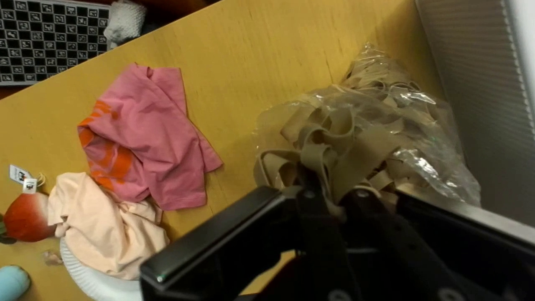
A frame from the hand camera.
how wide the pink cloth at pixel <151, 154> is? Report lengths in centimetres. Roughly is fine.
16 cm.
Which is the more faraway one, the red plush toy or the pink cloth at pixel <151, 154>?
The red plush toy.
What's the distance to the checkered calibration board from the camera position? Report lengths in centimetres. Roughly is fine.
63 cm.
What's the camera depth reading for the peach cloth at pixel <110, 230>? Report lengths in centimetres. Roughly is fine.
46 cm.
